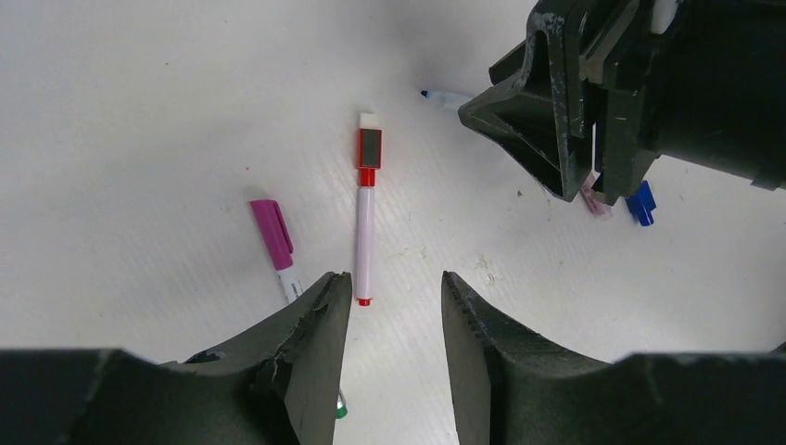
If the arm picks up objects in order from the right of the image to the left, which does it grab first, the magenta cap at pixel 266,209 or the blue cap at pixel 637,208?
the blue cap
To tow the magenta cap at pixel 266,209 closer to the centre of the photo, which side of it should the rope be tied to, left or right?
right
Which side of centre would the blue cap at pixel 637,208 appear on in a copy of this photo wrongly mirrored left-to-right once, left or right?
left
